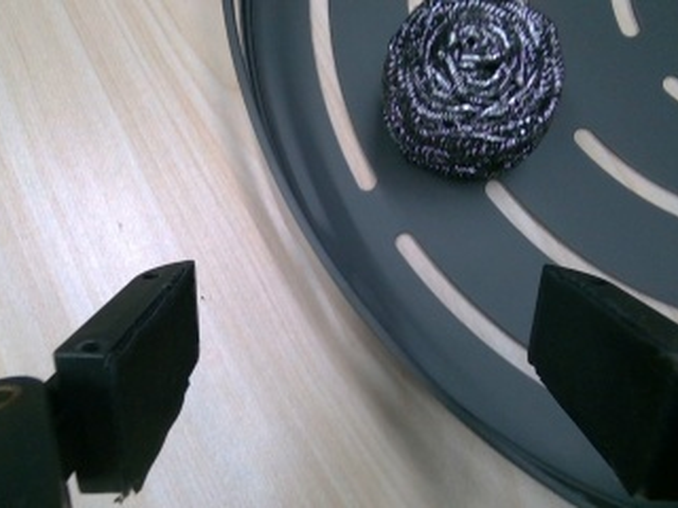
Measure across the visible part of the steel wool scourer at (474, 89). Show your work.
Actual size ~ 5.5 cm
Edge pixels: (384, 89), (560, 89)
Size in pixels = 560 - 384 = 176 px
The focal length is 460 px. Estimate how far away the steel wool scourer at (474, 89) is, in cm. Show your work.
Depth = focal length * actual size / size in pixels = 460 * 5.5 / 176 = 14.4 cm
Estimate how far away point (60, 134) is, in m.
0.189
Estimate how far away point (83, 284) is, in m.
0.181
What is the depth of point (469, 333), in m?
0.170
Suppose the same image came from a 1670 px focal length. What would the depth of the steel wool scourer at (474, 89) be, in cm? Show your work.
Depth = focal length * actual size / size in pixels = 1670 * 5.5 / 176 = 52.2 cm
